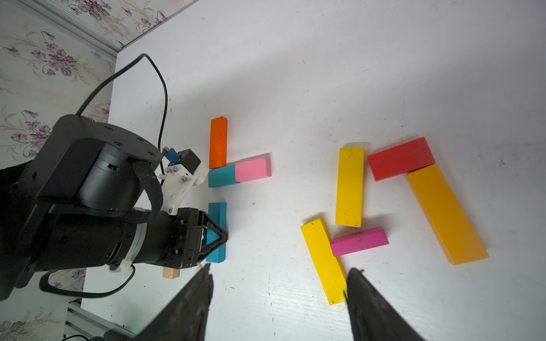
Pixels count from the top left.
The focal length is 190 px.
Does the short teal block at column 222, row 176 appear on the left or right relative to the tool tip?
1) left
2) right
1)
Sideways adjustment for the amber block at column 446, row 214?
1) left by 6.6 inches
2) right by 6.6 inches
2)
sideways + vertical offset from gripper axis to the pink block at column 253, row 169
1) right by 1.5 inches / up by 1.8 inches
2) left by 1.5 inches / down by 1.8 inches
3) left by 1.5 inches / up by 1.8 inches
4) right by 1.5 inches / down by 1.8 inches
2)
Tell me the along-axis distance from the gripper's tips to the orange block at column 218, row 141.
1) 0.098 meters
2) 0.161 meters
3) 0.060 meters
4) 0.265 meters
4)
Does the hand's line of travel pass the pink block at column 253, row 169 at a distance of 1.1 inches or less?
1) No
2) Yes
1)
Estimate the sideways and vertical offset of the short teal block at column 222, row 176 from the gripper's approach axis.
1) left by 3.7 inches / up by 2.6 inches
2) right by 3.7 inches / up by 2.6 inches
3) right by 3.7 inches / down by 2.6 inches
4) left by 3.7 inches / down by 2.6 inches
4)
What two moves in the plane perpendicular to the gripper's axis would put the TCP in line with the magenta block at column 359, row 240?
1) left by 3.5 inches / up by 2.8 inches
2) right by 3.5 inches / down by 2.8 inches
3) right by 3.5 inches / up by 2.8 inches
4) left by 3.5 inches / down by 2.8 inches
2)
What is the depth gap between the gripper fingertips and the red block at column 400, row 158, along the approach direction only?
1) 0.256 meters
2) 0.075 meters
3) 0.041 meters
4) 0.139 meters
4)
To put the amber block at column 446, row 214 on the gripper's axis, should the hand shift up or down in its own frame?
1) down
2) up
1)
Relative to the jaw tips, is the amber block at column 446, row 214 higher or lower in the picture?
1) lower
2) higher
2)
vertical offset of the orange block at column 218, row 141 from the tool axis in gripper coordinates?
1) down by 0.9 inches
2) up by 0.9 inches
1)
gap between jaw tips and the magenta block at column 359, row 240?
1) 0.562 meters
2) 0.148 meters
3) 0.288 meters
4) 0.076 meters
2)
